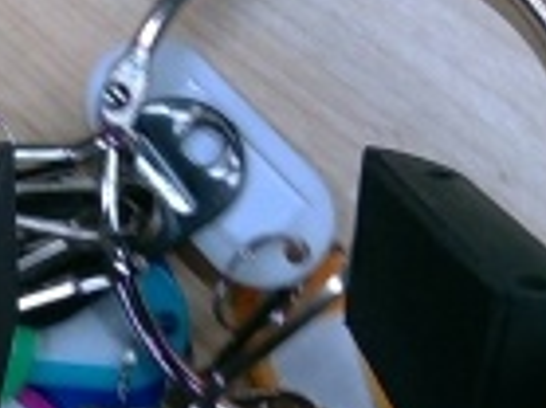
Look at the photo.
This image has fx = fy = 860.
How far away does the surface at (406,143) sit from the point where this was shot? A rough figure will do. roughly 0.15 meters
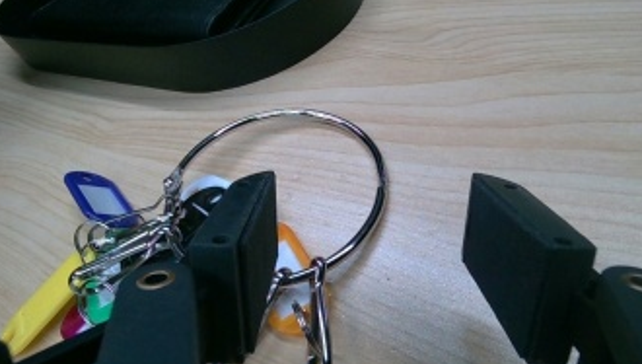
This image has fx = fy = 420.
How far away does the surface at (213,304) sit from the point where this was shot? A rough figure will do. roughly 0.07 meters
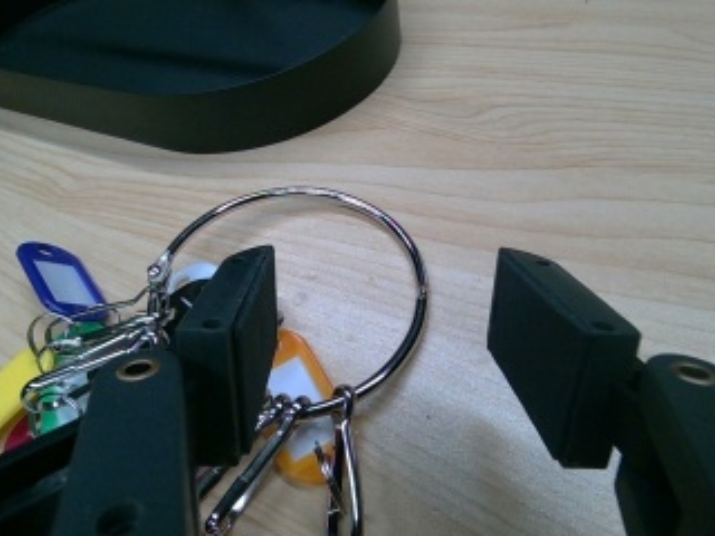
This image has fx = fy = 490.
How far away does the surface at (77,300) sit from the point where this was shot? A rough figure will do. roughly 0.16 meters
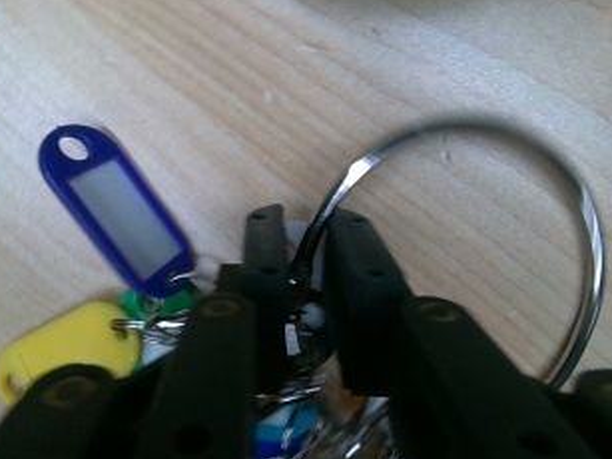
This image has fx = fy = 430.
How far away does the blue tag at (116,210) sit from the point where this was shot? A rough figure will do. roughly 0.10 meters
